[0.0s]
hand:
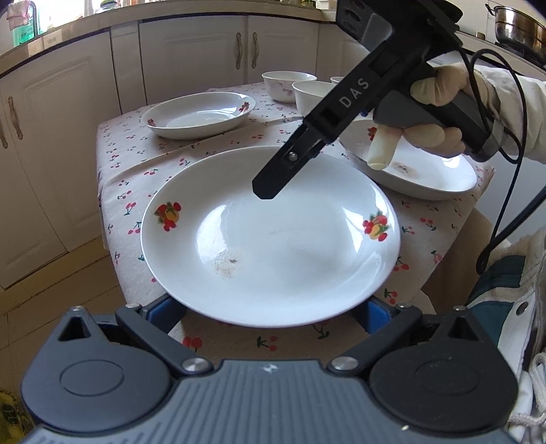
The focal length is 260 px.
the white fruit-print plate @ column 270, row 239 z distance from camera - 185mm
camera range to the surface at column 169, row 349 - 67mm
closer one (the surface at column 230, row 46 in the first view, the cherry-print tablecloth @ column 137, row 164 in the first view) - The cherry-print tablecloth @ column 137, row 164 in the first view
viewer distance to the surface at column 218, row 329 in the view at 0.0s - 137mm
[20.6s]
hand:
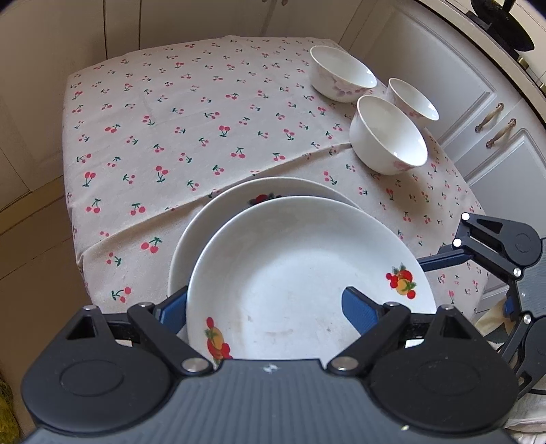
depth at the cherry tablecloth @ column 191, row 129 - 245mm
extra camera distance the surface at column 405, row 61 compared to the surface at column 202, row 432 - 597mm
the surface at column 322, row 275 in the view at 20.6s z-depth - 169mm
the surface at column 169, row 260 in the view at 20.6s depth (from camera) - 187mm
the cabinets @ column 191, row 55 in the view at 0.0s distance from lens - 645mm
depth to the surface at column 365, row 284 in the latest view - 176mm
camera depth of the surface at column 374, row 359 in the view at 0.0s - 62mm
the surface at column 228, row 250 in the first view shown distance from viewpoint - 177mm
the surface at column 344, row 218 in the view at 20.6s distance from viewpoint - 175mm
